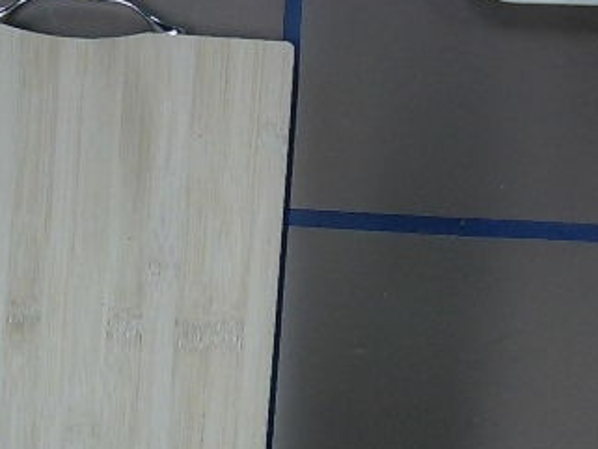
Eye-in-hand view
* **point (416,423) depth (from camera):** 49 cm
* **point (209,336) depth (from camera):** 48 cm
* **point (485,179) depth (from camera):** 49 cm
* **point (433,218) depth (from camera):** 49 cm
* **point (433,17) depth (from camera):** 48 cm
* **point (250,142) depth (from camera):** 47 cm
